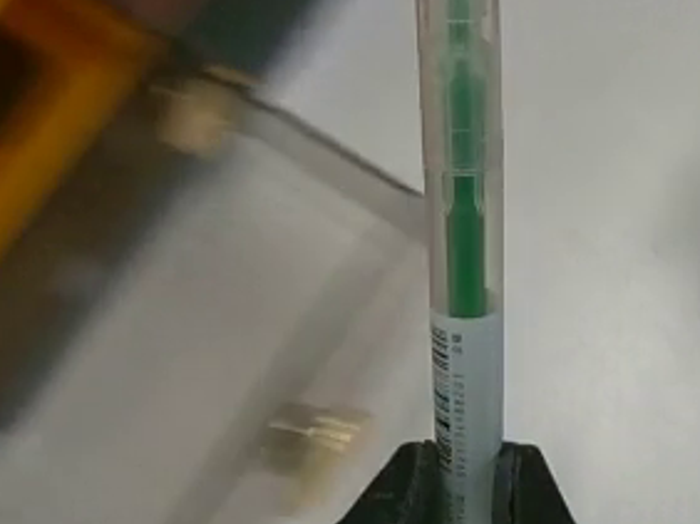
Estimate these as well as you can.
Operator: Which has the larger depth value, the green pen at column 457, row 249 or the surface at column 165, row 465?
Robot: My answer is the surface at column 165, row 465.
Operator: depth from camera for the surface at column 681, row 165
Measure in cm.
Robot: I'd say 40.0 centimeters.
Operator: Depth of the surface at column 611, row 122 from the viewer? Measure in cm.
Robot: I'd say 41.3 centimeters.
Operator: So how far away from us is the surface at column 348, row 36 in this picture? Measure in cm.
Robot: 45.6 centimeters, roughly.
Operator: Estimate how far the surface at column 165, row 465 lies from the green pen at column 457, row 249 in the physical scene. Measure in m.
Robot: Estimated: 0.323 meters.
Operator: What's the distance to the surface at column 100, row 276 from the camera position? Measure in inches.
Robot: About 17.8 inches.
